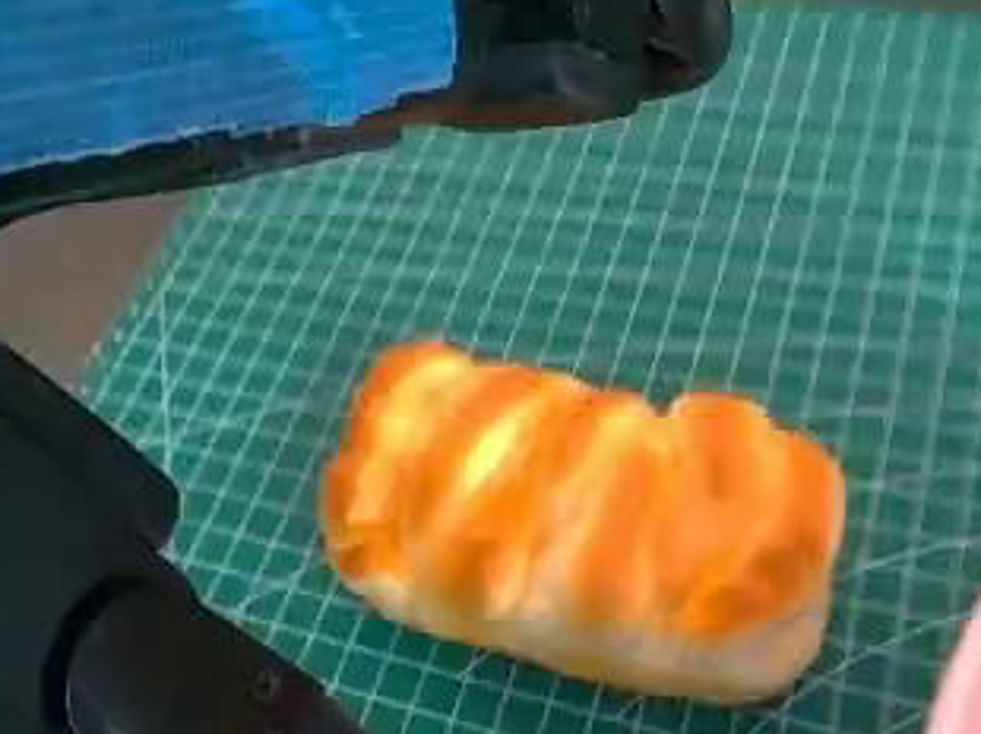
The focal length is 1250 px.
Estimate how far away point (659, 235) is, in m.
0.338
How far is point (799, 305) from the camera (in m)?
0.316
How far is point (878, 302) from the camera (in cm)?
31.2
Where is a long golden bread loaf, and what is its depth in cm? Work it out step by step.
Pixel: (583, 517)
Edge pixels: (320, 479), (834, 570)
Size in the image = √((834 - 320)² + (570 - 479)²) = 522 px
True size ≈ 10.8 cm
Distance = focal length × true size / size in the image = 1250 × 10.8 / 522 = 25.9 cm
